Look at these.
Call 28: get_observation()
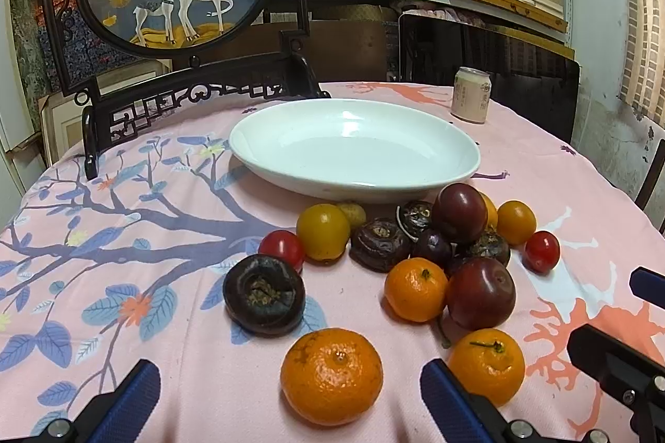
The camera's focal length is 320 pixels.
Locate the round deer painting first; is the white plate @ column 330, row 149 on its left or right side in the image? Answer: Right.
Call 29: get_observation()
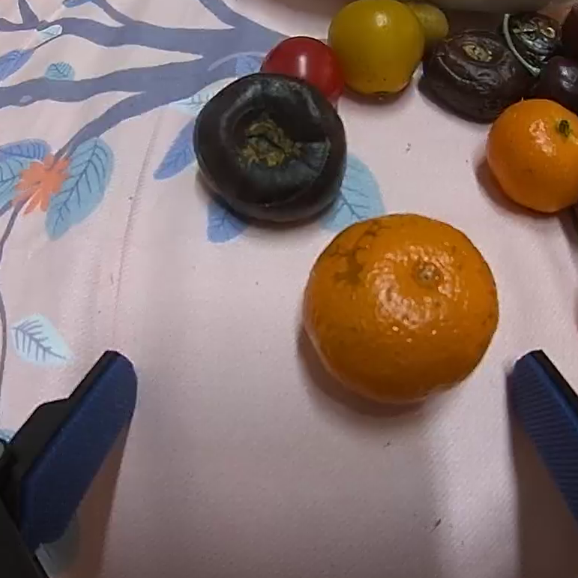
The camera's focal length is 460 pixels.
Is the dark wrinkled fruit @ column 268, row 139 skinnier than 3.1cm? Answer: Nope.
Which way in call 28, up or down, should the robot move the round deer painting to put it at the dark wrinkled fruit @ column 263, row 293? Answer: Down.
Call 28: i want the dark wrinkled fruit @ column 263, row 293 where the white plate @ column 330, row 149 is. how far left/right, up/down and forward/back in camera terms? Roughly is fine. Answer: 6cm right, 14cm up, 16cm forward.
